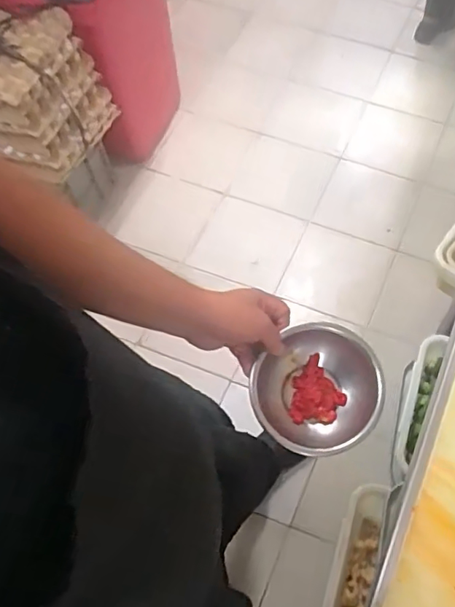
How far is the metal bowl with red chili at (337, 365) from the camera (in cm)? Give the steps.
Edges: (316, 321), (316, 457)
Physical size ≈ 16.4 cm
Size in pixels = 457 − 321 = 136 px
Focal length ≈ 530 px
Depth = focal length × physical size ÷ size in pixels = 530 × 16.4 ÷ 136 = 63.9 cm
